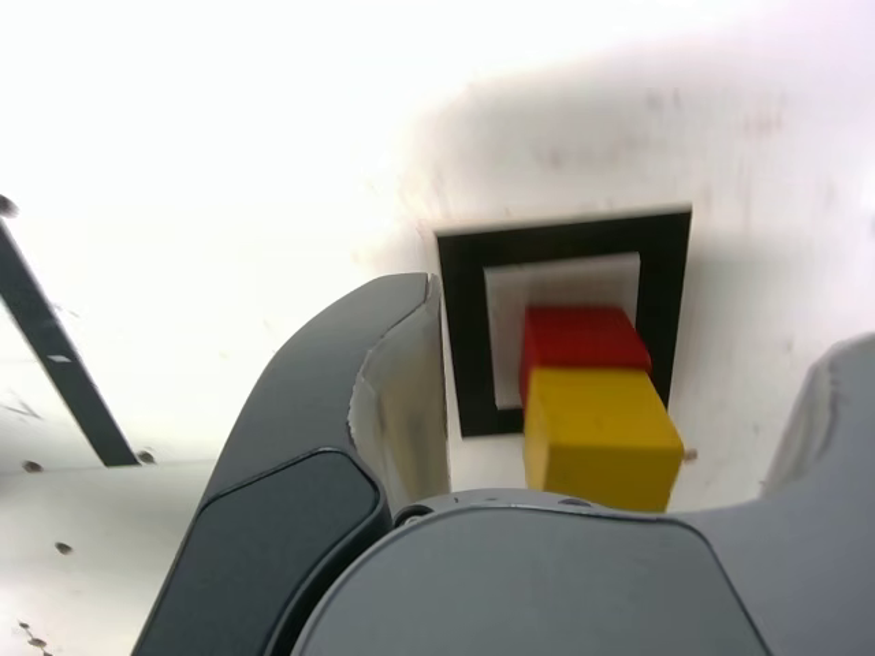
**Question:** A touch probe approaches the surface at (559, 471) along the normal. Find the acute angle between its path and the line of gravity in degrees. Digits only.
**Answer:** 4

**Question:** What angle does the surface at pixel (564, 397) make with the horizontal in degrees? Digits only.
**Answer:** 90

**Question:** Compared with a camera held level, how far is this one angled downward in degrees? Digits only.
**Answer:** 59

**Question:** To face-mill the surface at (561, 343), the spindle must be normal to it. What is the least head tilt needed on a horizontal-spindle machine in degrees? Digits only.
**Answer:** 1

